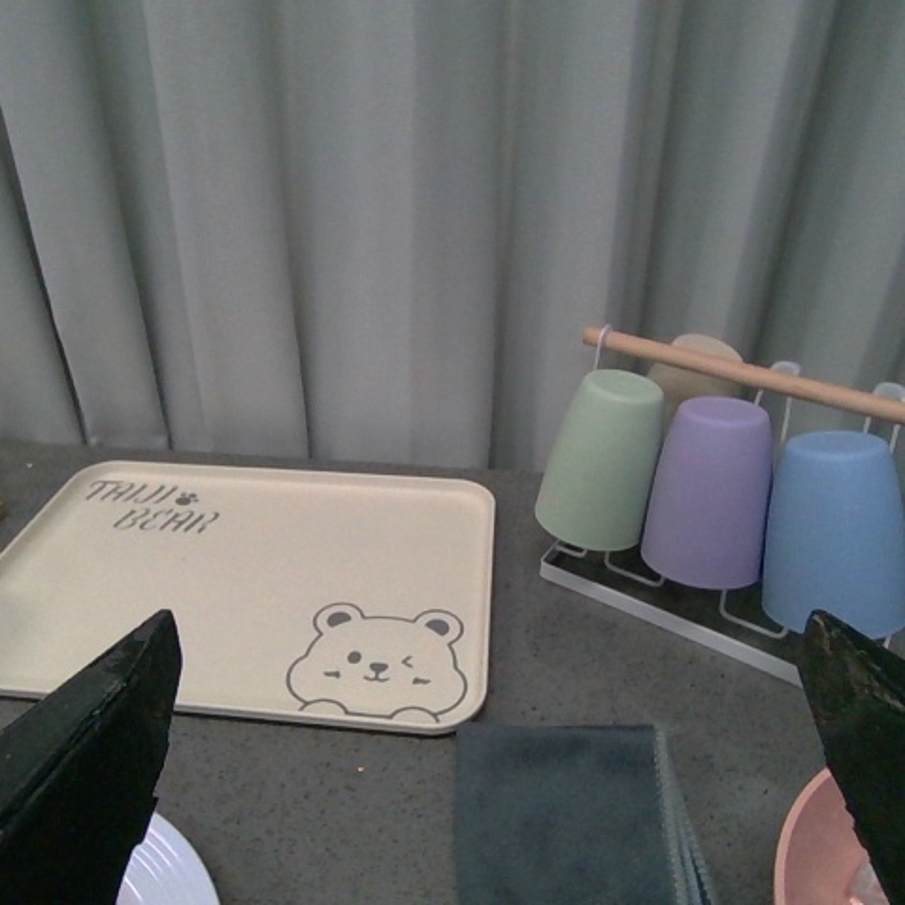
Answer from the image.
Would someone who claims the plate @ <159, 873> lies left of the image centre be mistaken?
no
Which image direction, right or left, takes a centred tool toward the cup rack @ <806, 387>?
right
